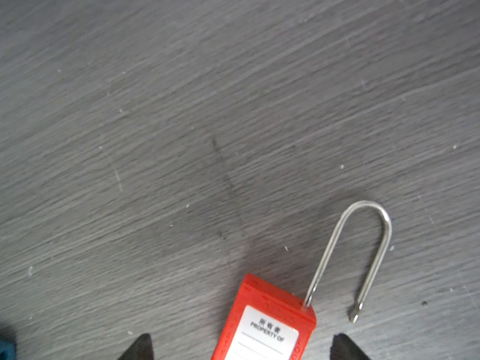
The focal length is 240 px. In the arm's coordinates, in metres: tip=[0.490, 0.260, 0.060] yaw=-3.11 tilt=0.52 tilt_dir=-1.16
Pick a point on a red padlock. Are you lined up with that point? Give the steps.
Red padlock: at (262, 345)
Going straight down, the gripper lands at: (251, 322)
Offset right in the image ≈ 0.006 m
Offset up in the image ≈ -0.010 m
Image right, in the arm's axes = (cos(yaw), sin(yaw)) = (cos(-3.11), sin(-3.11)) = (-1.000, -0.032)
Image up, in the arm's axes = (-sin(yaw), cos(yaw)) = (0.032, -1.000)
Move = offset right · image right + offset up · image up = 0.006 · (-1.000, -0.032) + (-0.010) · (0.032, -1.000) = (-0.006, 0.010) m
New position = tip + move = (0.490, 0.260) + (-0.006, 0.010) = (0.484, 0.270) m
Distance to move = √((-0.006)² + 0.010²) = 0.012 m
Lined up (within 0.02 m)? 0.012 < 0.02, so yes
